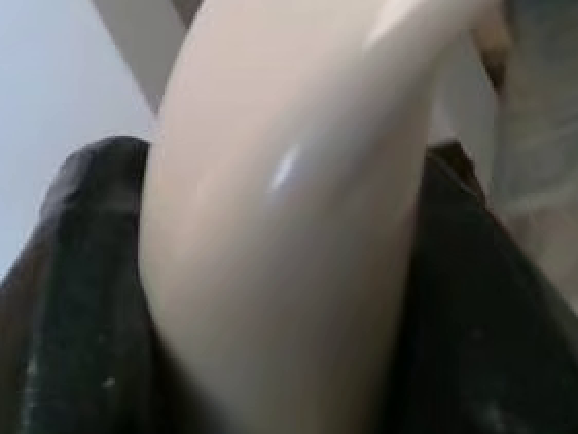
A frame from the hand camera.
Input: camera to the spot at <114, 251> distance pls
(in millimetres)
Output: Its depth is about 64 millimetres.
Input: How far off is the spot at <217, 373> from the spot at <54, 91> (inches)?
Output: Roughly 32 inches.
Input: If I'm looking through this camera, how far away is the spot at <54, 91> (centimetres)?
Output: It's about 82 centimetres away.
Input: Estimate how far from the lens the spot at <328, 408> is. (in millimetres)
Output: Depth: 64 millimetres.
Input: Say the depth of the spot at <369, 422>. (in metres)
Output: Around 0.07 metres.
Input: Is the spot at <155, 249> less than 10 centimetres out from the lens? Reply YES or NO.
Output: YES
